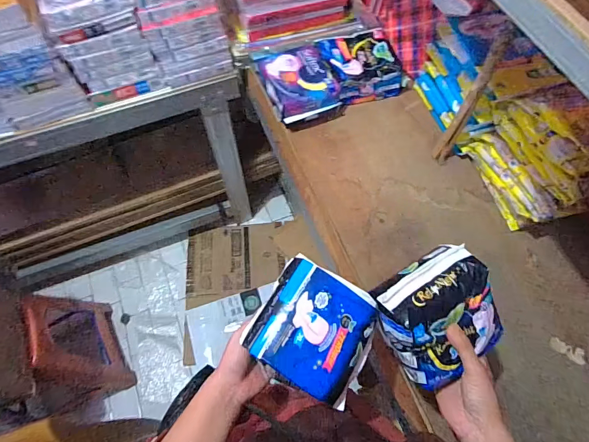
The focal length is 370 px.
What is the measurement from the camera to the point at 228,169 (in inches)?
48.71

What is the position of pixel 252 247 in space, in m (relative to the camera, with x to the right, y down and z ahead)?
(-0.177, 0.112, 1.543)

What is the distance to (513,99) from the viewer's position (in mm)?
656

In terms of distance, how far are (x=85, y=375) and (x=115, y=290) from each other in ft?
1.021

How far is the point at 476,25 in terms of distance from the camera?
0.715 m

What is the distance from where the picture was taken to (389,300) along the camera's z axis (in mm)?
412

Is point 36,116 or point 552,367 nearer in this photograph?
point 552,367

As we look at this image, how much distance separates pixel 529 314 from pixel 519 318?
2.0cm

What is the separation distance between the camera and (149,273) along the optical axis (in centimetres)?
148.5

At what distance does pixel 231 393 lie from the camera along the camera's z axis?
0.437 meters

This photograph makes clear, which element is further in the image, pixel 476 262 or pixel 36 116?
pixel 36 116

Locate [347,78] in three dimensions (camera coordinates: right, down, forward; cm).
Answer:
(11.8, -31.7, 82.4)

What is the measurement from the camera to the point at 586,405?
60.7 cm

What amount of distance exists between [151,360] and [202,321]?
8.72 inches

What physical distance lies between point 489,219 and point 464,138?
174 mm

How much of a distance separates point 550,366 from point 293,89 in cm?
71.4

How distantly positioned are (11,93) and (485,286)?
92.1 centimetres

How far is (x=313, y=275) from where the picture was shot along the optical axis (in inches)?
16.34

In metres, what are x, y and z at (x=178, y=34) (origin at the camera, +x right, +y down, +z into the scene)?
(-0.247, -0.397, 0.788)

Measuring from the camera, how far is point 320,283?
413 millimetres

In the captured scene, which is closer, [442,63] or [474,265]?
[474,265]

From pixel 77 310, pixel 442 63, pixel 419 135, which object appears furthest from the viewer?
pixel 77 310

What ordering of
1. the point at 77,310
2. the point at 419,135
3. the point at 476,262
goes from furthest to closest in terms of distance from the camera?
the point at 77,310, the point at 419,135, the point at 476,262
